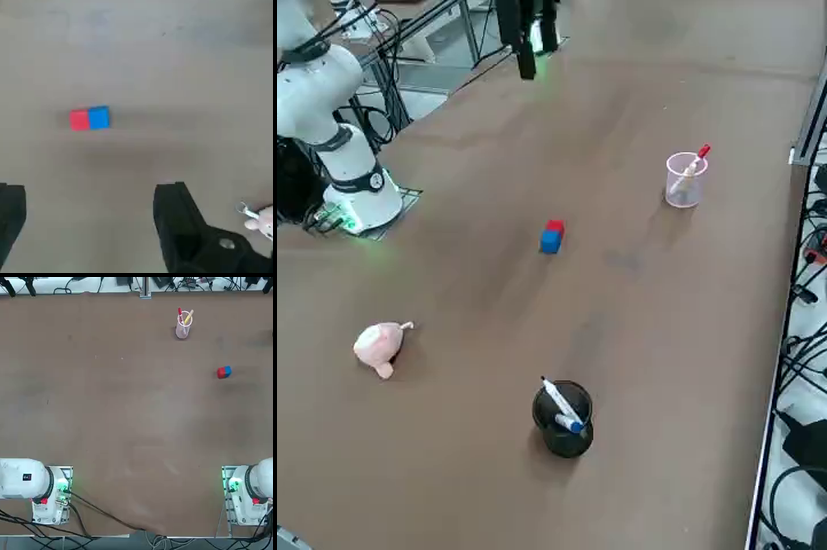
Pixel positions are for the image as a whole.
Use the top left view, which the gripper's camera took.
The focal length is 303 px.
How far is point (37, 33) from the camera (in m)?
0.584
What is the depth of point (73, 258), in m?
0.643
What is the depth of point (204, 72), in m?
0.586
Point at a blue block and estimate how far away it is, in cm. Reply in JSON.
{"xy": [98, 117], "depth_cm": 56.4}
